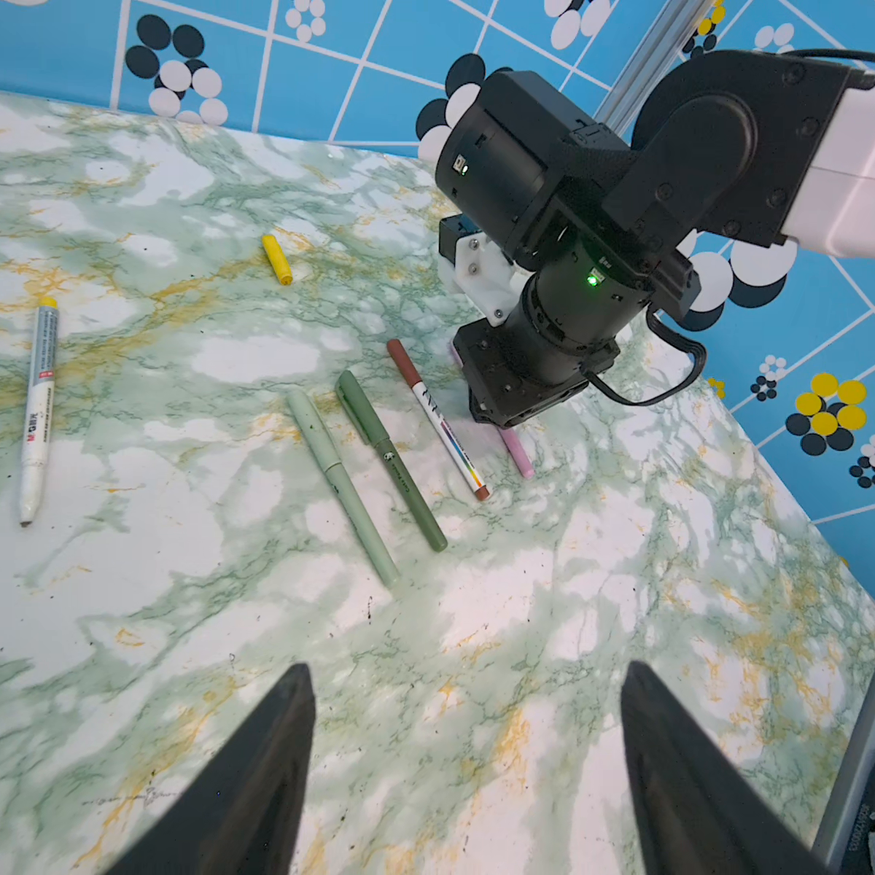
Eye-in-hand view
Query: If the robot clears objects from right to left in the image, which does it pick first, the pale green pen at [340, 485] or the white-yellow pen at [38, 402]?
Result: the pale green pen
Query: If the pale green pen at [340, 485] were mistakenly moved to exactly where the white-yellow pen at [38, 402] is, would it shift to the left or right?
Result: left
Query: Which border of the frame, left or right, lies nearest the yellow cap at [275, 261]?
Result: left
Query: If the yellow cap at [275, 261] and the white-yellow pen at [38, 402] swapped places, would the yellow cap at [275, 261] end up closer to the camera than it is now?
Result: yes
Query: In a depth image where larger numbers mean farther from the camera, which would have the larger value, the white-yellow pen at [38, 402] or the yellow cap at [275, 261]?
Result: the yellow cap
Query: If the picture loses rows of pixels from its top, does the pale green pen at [340, 485] outlast the yellow cap at [275, 261]?
Result: yes
